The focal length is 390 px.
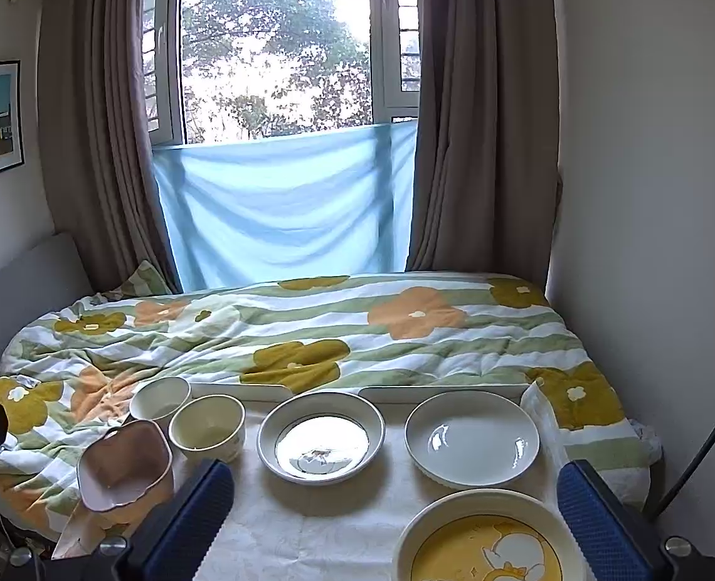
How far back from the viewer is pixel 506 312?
118.7 centimetres

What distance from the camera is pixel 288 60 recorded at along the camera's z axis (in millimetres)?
1458

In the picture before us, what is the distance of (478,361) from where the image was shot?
0.977m

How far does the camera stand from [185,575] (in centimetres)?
7.0

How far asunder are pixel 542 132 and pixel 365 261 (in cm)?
95.2

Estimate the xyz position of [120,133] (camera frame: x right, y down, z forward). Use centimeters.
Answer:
(-104.2, -73.1, 136.0)

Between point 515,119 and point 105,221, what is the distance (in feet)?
5.894

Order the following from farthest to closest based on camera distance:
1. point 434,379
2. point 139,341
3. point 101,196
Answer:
1. point 101,196
2. point 139,341
3. point 434,379

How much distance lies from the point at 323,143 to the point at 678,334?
145.8cm

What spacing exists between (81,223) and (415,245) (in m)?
1.577

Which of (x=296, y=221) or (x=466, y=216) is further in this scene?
(x=296, y=221)

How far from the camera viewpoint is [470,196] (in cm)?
144.6

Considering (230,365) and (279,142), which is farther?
(279,142)

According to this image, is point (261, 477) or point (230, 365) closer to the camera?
point (261, 477)

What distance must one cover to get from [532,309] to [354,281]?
0.632m

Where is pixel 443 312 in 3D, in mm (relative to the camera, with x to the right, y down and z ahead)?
(272, 68, 1201)

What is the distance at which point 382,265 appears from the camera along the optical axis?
1763mm

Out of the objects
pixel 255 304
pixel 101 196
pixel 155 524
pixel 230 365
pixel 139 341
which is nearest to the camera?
pixel 155 524

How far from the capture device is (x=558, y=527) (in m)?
0.311

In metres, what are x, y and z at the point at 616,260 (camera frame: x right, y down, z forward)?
(0.756, -0.120, 0.954)

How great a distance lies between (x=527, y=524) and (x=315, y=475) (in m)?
0.274

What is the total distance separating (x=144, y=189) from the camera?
153.5 centimetres

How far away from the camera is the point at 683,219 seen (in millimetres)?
640
